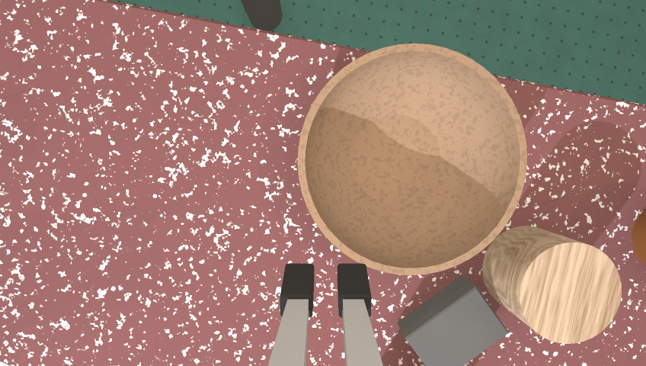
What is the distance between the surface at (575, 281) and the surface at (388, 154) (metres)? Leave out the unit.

0.131

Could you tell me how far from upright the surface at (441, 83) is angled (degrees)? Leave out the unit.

36

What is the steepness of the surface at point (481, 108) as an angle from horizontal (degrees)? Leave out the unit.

65

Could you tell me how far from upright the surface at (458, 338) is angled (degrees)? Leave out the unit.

90

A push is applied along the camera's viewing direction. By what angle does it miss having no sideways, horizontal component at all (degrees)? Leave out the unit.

5

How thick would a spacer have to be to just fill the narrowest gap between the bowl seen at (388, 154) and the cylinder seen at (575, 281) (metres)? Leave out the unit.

0.024

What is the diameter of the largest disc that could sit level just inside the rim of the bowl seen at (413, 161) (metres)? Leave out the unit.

0.119

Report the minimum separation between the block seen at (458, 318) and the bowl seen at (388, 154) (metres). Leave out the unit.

0.030

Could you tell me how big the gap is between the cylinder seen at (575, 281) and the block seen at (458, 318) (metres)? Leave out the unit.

0.008

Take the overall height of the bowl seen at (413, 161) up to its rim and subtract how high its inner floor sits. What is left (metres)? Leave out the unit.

0.048

